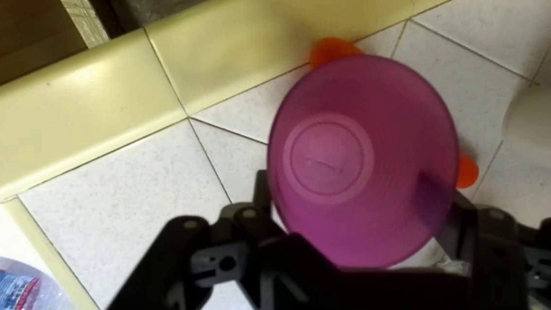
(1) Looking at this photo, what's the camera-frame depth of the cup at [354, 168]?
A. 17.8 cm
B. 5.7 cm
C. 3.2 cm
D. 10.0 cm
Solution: A. 17.8 cm
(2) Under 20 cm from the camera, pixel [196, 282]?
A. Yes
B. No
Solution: A. Yes
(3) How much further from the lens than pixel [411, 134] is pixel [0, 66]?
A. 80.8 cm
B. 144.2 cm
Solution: A. 80.8 cm
